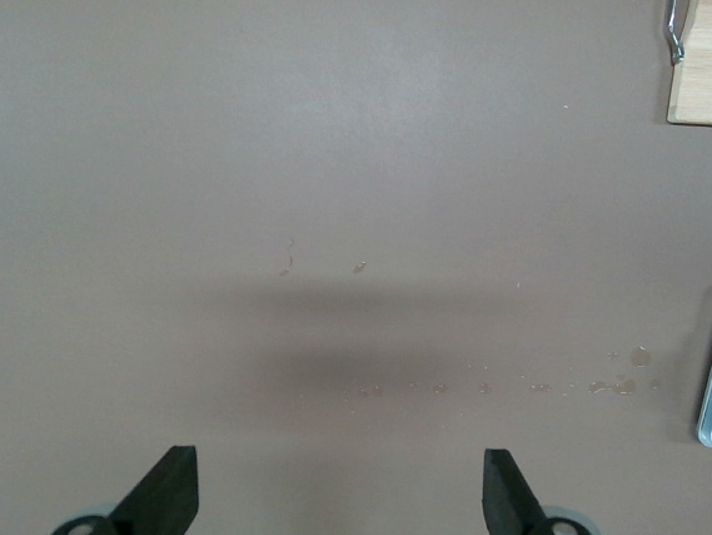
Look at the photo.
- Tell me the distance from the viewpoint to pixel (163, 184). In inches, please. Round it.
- 21 inches
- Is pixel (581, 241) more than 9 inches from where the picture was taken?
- yes
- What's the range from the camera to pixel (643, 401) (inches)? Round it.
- 23 inches
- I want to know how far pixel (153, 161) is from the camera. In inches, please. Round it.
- 21 inches
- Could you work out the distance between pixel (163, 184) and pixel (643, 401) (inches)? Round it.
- 24 inches
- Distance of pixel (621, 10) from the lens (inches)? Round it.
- 20 inches
